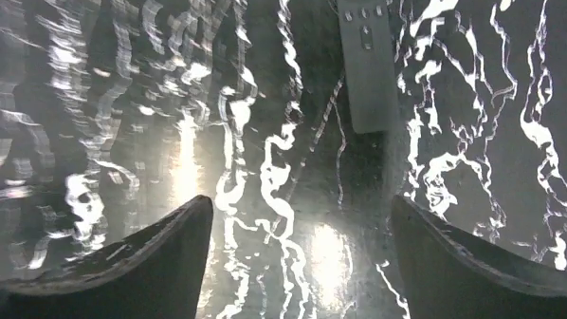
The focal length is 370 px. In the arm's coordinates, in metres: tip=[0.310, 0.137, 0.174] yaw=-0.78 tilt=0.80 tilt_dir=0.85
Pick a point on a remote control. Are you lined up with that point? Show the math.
Remote control: pixel (365, 30)
Going straight down, the gripper lands at: (318, 167)
Offset right in the picture ≈ 0.039 m
Offset up in the picture ≈ 0.112 m
Picture right, in the arm's axes = (cos(yaw), sin(yaw)) = (cos(-0.78), sin(-0.78)) = (0.711, -0.703)
Picture up, in the arm's axes = (-sin(yaw), cos(yaw)) = (0.703, 0.711)
Move = offset right * picture right + offset up * picture up = 0.039 * (0.711, -0.703) + 0.112 * (0.703, 0.711) = (0.106, 0.052) m
Goal = tip + move = (0.310, 0.137) + (0.106, 0.052) = (0.416, 0.189) m
Distance to move = sqrt(0.106^2 + 0.052^2) = 0.118 m
Lined up (within 0.02 m)? 0.118 >= 0.02, so no
